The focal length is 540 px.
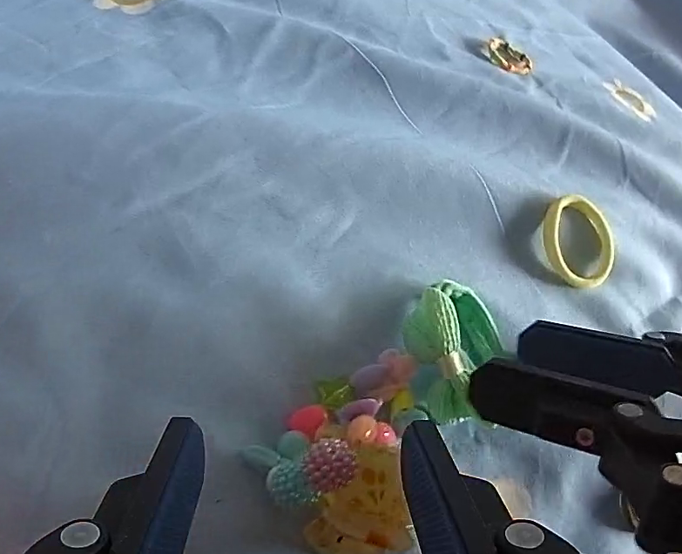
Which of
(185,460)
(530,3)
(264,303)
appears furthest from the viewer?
(530,3)

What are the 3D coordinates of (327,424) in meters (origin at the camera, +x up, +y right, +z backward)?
(-0.042, -0.003, -0.148)

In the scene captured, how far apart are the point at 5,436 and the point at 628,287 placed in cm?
25.1

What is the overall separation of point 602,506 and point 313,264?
13.5 centimetres

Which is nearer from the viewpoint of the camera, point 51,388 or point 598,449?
point 598,449

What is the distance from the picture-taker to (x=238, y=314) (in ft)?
0.563

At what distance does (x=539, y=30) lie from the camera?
0.365 meters

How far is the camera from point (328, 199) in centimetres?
20.0

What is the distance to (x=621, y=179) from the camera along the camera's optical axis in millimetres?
255

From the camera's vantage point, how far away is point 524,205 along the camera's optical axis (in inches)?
8.63

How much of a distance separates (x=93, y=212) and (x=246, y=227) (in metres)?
0.056

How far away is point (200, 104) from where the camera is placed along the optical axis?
20.4cm

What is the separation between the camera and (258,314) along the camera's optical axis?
0.173 m

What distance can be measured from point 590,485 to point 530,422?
2.26 inches

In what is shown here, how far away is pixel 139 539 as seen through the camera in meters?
0.072

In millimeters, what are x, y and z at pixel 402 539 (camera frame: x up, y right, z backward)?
(-68, 17, -128)

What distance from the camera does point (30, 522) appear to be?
0.119 metres

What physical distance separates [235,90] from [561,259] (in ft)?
0.513

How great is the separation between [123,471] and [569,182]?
0.226 metres

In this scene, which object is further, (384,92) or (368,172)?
(384,92)

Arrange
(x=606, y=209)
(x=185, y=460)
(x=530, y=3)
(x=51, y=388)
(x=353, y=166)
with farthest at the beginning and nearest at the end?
1. (x=530, y=3)
2. (x=606, y=209)
3. (x=353, y=166)
4. (x=51, y=388)
5. (x=185, y=460)

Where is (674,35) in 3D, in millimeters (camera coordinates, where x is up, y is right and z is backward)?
(258, 359, -450)

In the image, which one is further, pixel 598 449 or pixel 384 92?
pixel 384 92
